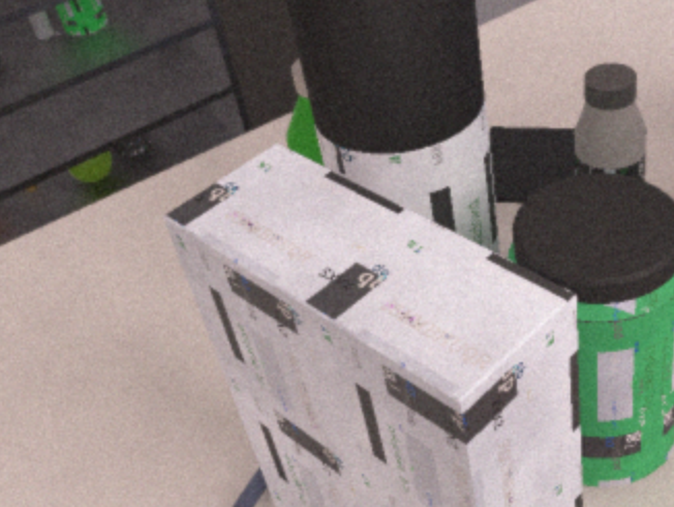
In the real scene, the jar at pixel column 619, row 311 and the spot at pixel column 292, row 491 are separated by 18.3 centimeters, point to point.
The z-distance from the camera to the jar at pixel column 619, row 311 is 40.5 centimeters.
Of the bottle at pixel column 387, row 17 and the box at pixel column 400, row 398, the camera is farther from the bottle.
